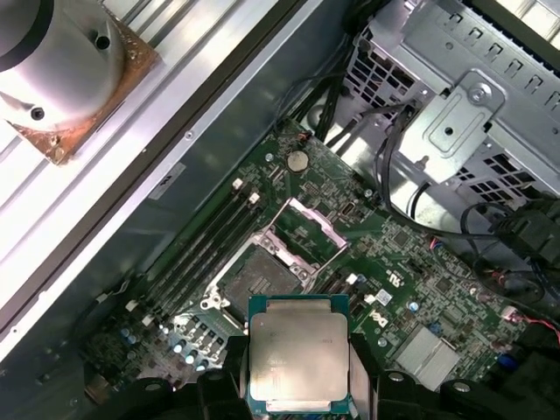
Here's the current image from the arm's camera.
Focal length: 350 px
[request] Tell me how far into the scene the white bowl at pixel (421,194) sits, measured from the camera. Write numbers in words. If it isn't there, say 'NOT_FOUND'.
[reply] NOT_FOUND
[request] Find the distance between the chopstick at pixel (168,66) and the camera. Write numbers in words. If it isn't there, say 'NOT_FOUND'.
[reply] NOT_FOUND
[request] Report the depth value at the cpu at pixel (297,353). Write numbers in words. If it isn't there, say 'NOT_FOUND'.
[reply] six inches
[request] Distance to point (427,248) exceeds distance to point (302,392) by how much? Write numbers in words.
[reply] seven inches
